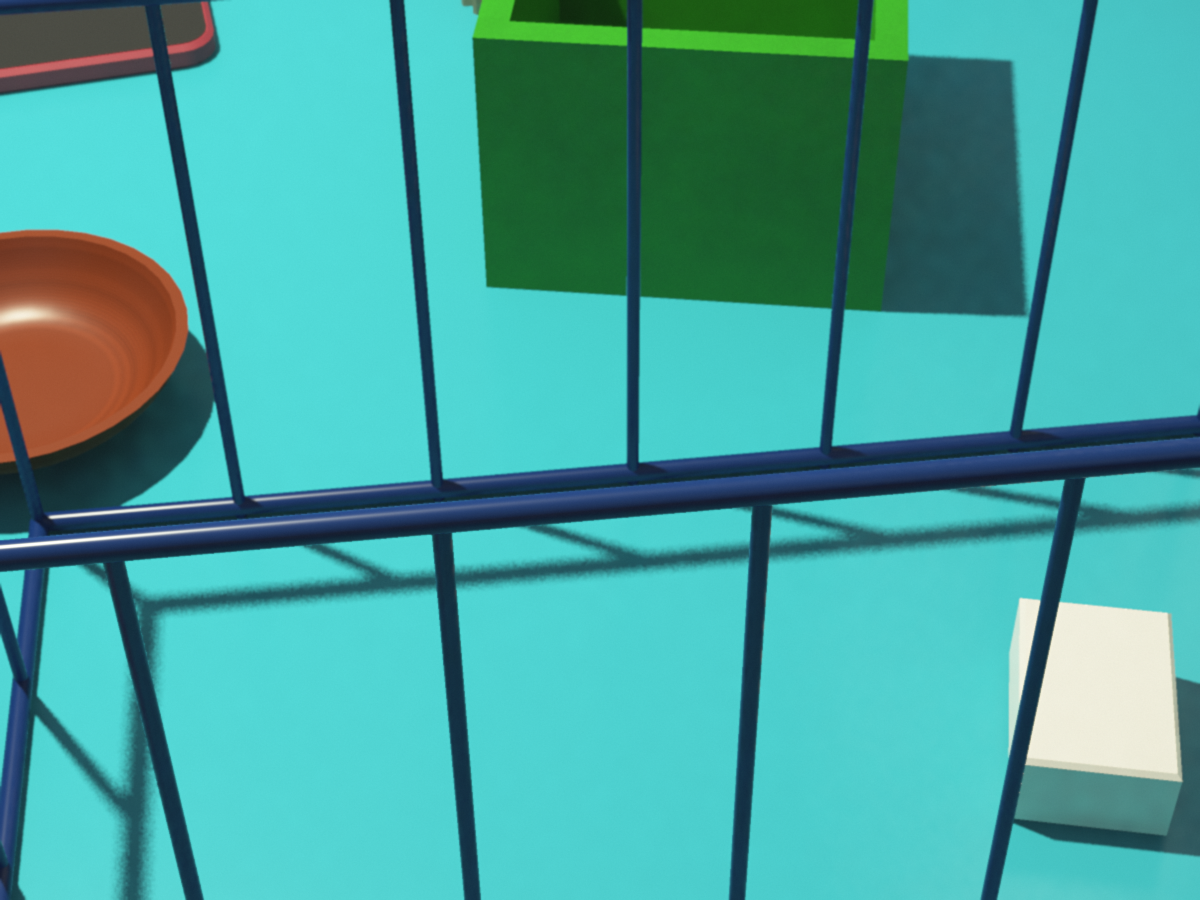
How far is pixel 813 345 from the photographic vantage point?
1.806 feet

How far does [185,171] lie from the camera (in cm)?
43.7

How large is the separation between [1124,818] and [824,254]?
177 mm

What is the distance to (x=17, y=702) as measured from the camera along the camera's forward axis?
459 millimetres

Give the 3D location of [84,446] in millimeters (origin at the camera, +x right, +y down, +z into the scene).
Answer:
(-121, -1, 500)

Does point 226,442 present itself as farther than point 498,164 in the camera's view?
No

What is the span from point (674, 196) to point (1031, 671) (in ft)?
0.745

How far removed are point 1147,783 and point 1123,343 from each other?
0.158 metres

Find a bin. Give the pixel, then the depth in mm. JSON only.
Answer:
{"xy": [703, 147], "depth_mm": 530}

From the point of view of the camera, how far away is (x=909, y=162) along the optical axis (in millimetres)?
608

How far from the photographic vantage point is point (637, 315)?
0.477 m

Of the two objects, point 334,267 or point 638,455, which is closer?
point 638,455

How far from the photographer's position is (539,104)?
52.6 centimetres

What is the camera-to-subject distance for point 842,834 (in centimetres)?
43.9

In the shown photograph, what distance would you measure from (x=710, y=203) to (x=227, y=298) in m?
0.132

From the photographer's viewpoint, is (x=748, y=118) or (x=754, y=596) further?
(x=748, y=118)

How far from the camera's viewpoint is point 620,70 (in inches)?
20.35

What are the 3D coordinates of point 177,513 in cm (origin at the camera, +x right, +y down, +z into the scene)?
(-10.0, 1.5, 50.2)
